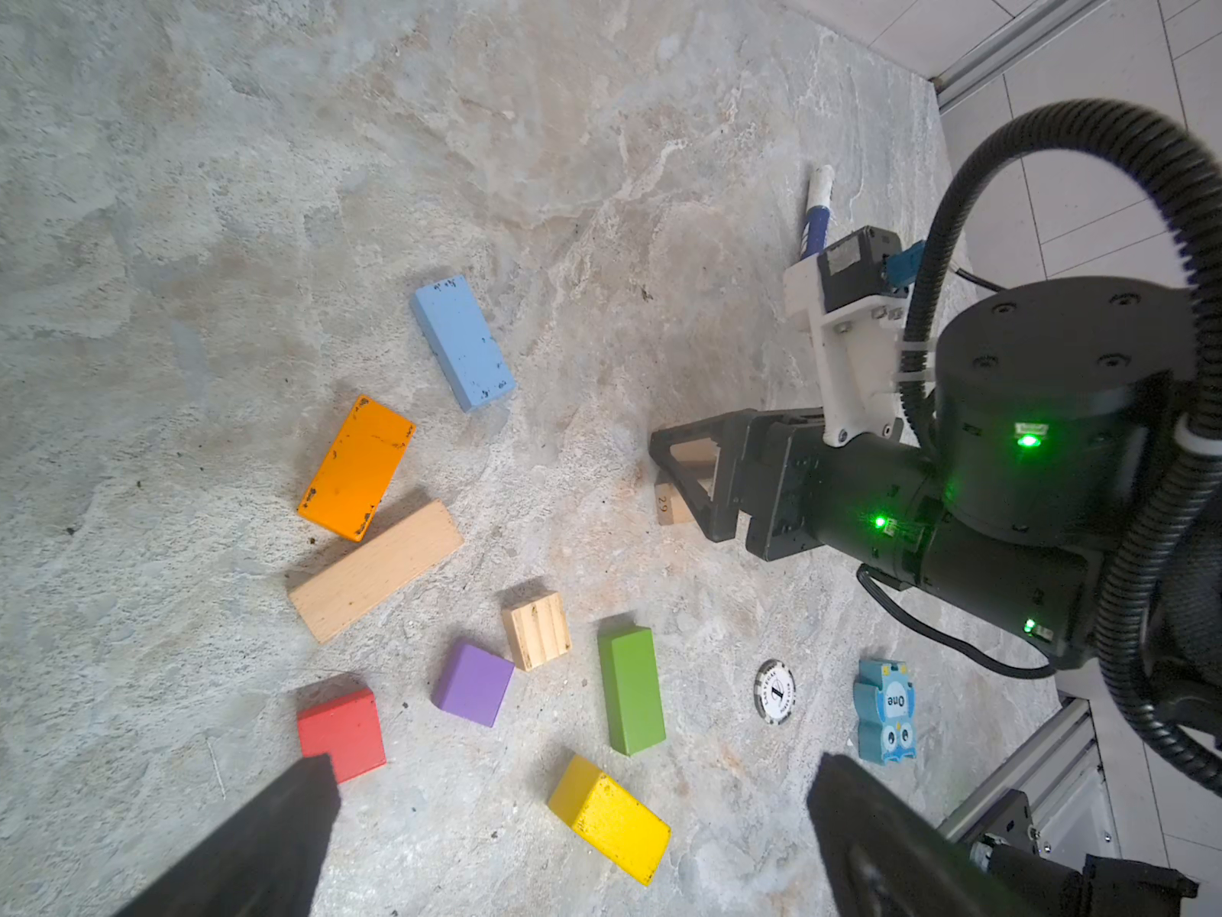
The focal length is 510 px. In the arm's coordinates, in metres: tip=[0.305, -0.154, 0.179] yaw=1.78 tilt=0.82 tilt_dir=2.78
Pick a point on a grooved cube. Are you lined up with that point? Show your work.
Grooved cube: at (536, 632)
Where the gripper would land, going straight down: (384, 672)
Offset right in the picture ≈ 0.072 m
Offset up in the picture ≈ 0.014 m
Picture right, in the arm's axes = (cos(yaw), sin(yaw)) = (cos(1.78), sin(1.78)) = (-0.208, 0.978)
Picture up, in the arm's axes = (-sin(yaw), cos(yaw)) = (-0.978, -0.208)
Move = offset right × picture right + offset up × picture up = 0.072 × (-0.208, 0.978) + 0.014 × (-0.978, -0.208) = (-0.029, 0.068) m
New position = tip + move = (0.305, -0.154) + (-0.029, 0.068) = (0.276, -0.086) m
Distance to move = √((-0.029)² + 0.068²) = 0.074 m
Lined up (within 0.02 m)? 0.074 ≥ 0.02, so no
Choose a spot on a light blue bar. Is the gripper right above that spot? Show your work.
Light blue bar: at (463, 341)
Where the gripper would land, going straight down: (384, 672)
Offset right in the picture ≈ 0.024 m
Offset up in the picture ≈ 0.152 m
Picture right, in the arm's axes = (cos(yaw), sin(yaw)) = (cos(1.78), sin(1.78)) = (-0.208, 0.978)
Picture up, in the arm's axes = (-sin(yaw), cos(yaw)) = (-0.978, -0.208)
Move = offset right × picture right + offset up × picture up = 0.024 × (-0.208, 0.978) + 0.152 × (-0.978, -0.208) = (-0.154, -0.008) m
New position = tip + move = (0.305, -0.154) + (-0.154, -0.008) = (0.151, -0.162) m
Distance to move = √((-0.154)² + (-0.008)²) = 0.154 m
Lined up (within 0.02 m)? 0.154 ≥ 0.02, so no
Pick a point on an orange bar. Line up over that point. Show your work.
Orange bar: at (357, 468)
Where the gripper would land, going straight down: (384, 672)
Offset right in the picture ≈ -0.021 m
Offset up in the picture ≈ 0.085 m
Picture right, in the arm's axes = (cos(yaw), sin(yaw)) = (cos(1.78), sin(1.78)) = (-0.208, 0.978)
Picture up, in the arm's axes = (-sin(yaw), cos(yaw)) = (-0.978, -0.208)
Move = offset right × picture right + offset up × picture up = -0.021 × (-0.208, 0.978) + 0.085 × (-0.978, -0.208) = (-0.079, -0.038) m
New position = tip + move = (0.305, -0.154) + (-0.079, -0.038) = (0.226, -0.192) m
Distance to move = √((-0.079)² + (-0.038)²) = 0.088 m
Already lined up (within 0.02 m)? 0.088 ≥ 0.02, so no
